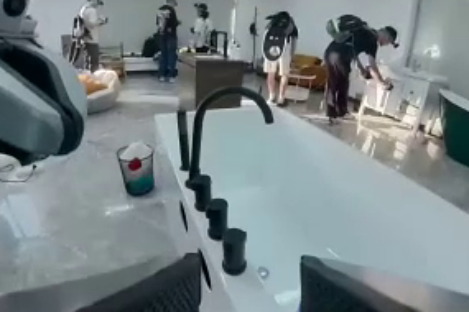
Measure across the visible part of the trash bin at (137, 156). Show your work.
Real span ≈ 33.4 cm
Edge pixels: (134, 143), (137, 194)
Apparent span = √((137 − 134)² + (194 − 143)²) = 51 px
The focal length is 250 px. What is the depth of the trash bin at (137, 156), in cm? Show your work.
Depth = focal length × real span ÷ apparent span = 250 × 33.4 ÷ 51 = 163.7 cm
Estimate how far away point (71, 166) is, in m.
1.73
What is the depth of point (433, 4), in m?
2.89
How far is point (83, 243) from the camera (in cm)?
109.7
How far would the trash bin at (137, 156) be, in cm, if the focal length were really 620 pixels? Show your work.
Depth = focal length × real span ÷ apparent span = 620 × 33.4 ÷ 51 = 406.0 cm
